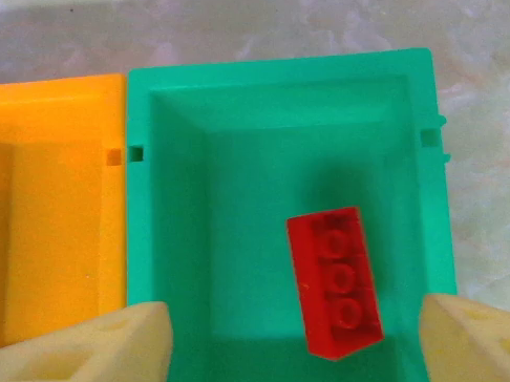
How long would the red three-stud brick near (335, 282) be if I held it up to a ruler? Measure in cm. Around 6.2 centimetres
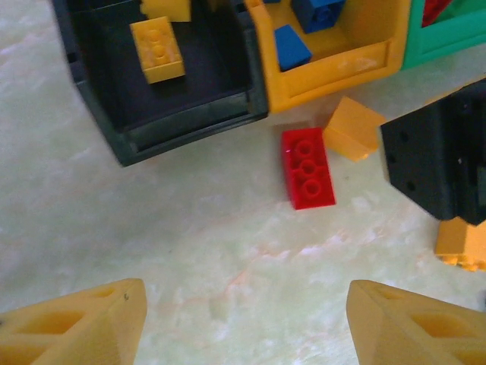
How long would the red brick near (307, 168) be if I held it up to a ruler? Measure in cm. Around 6.4 centimetres
